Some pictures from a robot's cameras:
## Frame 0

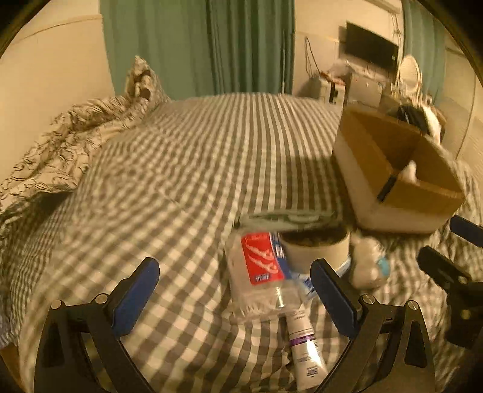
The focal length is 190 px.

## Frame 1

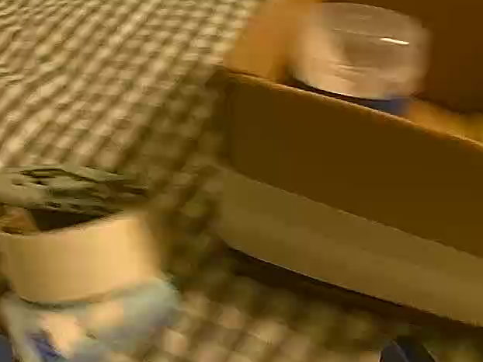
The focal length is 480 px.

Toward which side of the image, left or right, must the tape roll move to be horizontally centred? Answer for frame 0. left
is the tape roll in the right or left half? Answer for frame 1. left
